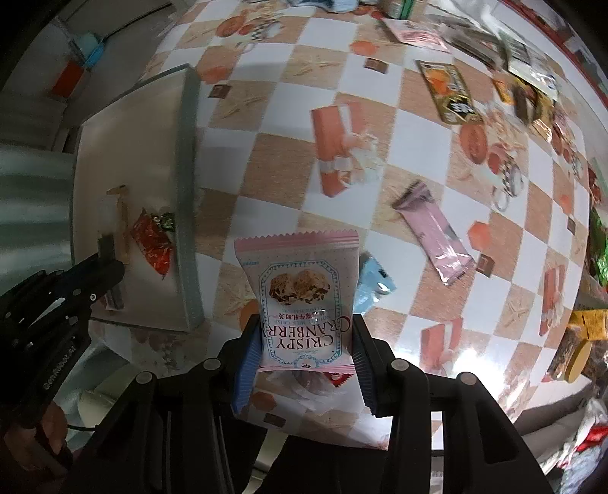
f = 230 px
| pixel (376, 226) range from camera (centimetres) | 20.6 |
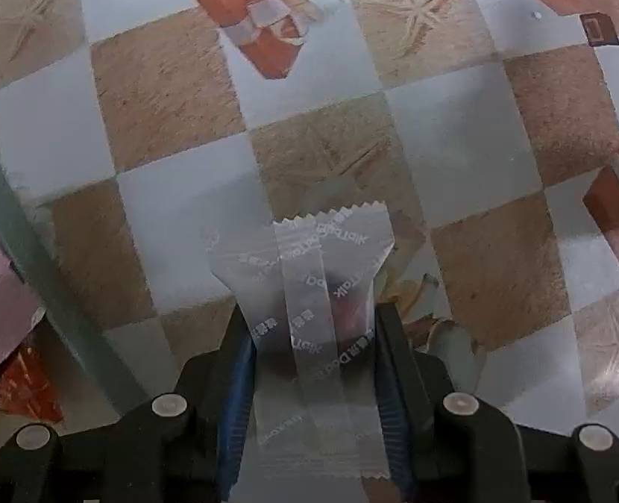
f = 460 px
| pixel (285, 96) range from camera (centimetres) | 19.5 |
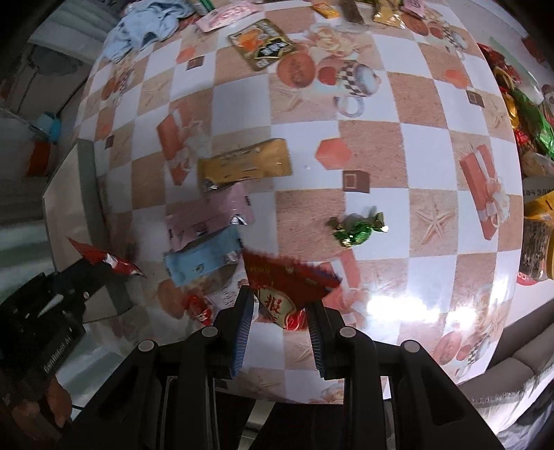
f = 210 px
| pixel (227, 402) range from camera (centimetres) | 26.0 |
